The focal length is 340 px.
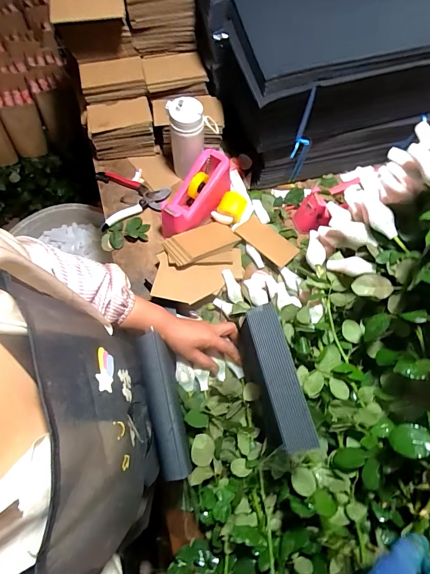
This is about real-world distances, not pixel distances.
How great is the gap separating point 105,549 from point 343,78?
28.46 inches

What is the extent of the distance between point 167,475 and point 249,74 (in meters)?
0.691

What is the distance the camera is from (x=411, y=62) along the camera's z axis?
1.928ft

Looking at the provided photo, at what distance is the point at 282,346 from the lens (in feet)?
1.637

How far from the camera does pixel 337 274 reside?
586 mm

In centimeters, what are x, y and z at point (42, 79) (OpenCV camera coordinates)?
(-71.1, -85.2, 138.5)

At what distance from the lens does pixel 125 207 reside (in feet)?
2.665

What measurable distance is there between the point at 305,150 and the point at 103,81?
0.503m

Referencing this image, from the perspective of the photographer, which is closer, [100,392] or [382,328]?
[100,392]

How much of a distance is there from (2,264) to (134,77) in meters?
0.673

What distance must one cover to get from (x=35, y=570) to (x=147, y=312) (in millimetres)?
392

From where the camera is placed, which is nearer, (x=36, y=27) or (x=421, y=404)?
(x=421, y=404)

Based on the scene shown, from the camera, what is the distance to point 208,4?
2.143 ft

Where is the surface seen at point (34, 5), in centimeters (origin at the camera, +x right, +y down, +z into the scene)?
(-84.1, -131.5, 157.3)

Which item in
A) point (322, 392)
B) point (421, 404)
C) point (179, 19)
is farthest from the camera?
point (179, 19)

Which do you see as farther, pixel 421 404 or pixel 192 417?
pixel 192 417

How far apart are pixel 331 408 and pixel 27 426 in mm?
406

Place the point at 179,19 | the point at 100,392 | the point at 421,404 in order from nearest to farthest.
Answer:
the point at 100,392 < the point at 421,404 < the point at 179,19

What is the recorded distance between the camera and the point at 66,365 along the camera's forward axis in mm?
302

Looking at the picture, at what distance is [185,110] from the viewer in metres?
0.687

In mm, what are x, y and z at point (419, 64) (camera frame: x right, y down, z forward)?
(359, -391, 593)

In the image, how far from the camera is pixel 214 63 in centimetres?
76.1

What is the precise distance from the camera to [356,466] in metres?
0.495
